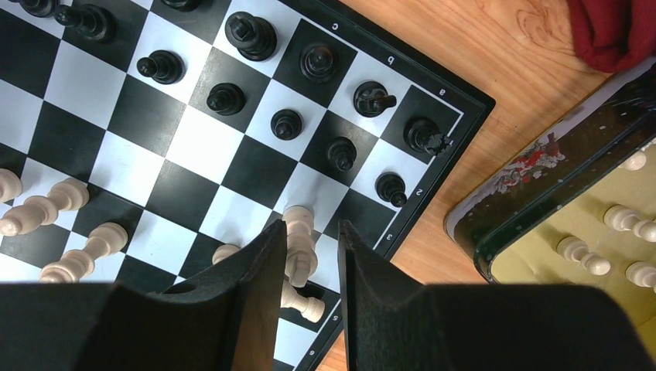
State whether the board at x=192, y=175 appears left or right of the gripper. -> left
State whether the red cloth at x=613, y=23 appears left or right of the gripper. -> right
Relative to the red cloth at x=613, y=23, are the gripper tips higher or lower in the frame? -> lower
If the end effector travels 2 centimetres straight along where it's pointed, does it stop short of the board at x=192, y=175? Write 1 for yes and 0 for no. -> 1
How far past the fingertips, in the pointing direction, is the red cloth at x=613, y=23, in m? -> 0.079 metres
